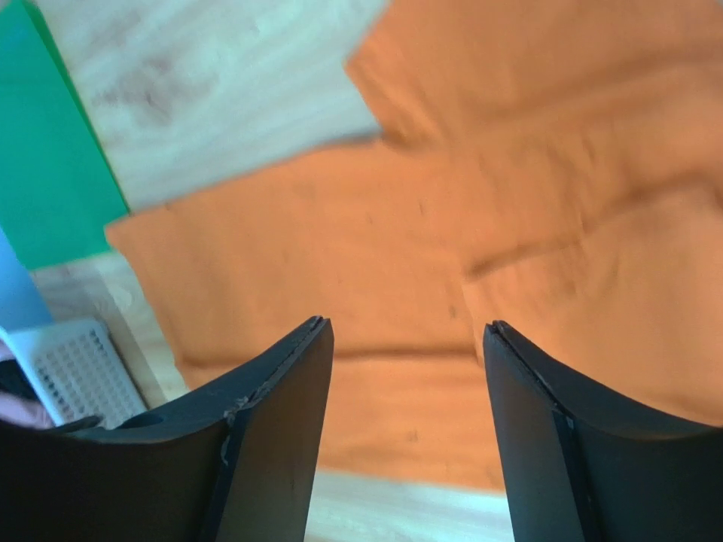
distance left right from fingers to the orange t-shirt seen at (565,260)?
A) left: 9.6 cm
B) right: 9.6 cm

B

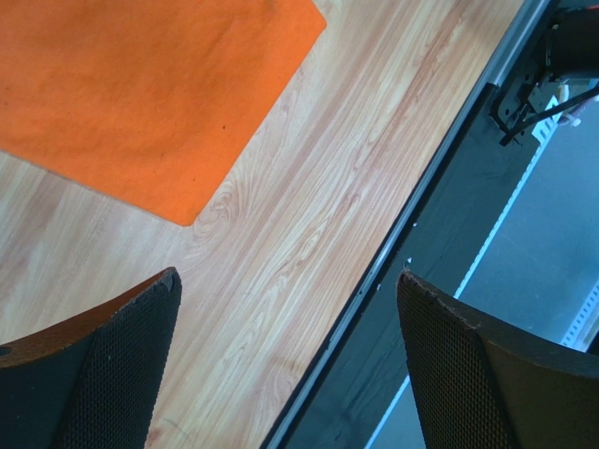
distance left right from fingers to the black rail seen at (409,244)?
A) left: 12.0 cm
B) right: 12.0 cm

B

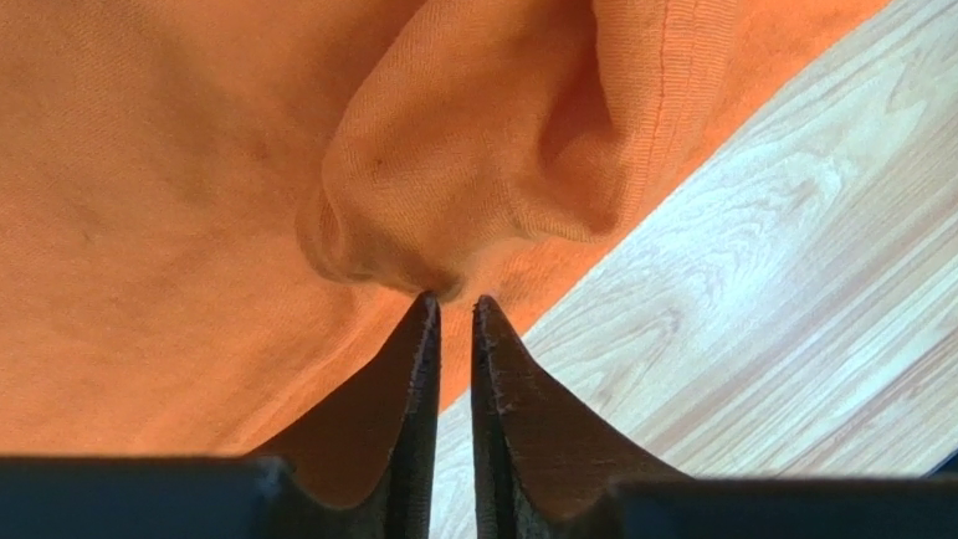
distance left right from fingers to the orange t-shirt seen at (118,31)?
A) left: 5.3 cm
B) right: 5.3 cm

A

